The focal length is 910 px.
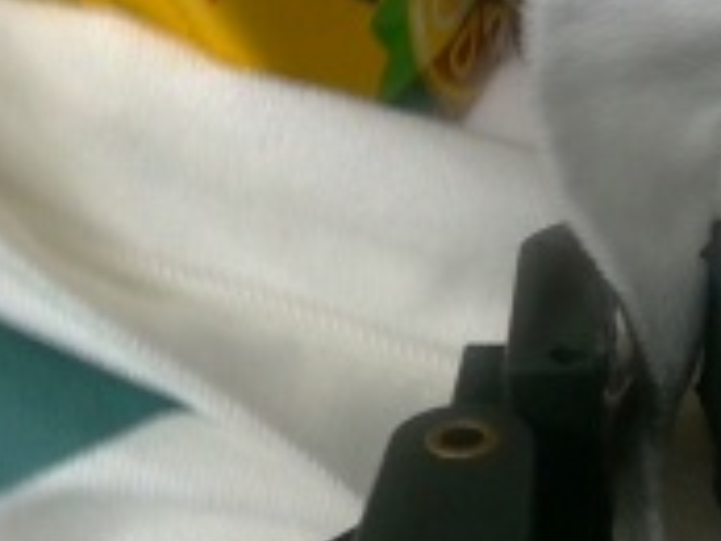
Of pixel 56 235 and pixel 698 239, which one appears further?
pixel 56 235

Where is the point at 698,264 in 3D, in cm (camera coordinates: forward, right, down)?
(8.5, 3.3, -0.1)

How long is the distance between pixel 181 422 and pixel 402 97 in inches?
1.91

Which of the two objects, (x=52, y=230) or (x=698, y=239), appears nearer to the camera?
(x=698, y=239)

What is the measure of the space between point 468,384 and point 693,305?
0.081 feet

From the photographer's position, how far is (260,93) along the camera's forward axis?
10.2 centimetres

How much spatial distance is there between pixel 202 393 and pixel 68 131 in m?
0.035

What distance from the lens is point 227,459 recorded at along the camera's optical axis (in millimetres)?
112

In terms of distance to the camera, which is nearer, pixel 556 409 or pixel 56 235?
pixel 556 409

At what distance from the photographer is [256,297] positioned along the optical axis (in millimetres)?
113

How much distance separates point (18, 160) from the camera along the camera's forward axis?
119mm

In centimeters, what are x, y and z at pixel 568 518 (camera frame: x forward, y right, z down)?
(7.4, 1.7, 2.1)

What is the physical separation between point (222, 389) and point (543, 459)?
0.141 ft

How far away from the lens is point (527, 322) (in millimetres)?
79

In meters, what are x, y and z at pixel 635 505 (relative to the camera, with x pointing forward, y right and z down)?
(0.083, 0.026, 0.023)

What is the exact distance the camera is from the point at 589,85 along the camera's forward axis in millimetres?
69

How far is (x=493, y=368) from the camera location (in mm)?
82

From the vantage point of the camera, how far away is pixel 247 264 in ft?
0.366

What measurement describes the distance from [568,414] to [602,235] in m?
0.016

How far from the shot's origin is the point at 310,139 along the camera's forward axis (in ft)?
0.335

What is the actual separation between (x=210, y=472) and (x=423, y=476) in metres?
0.052
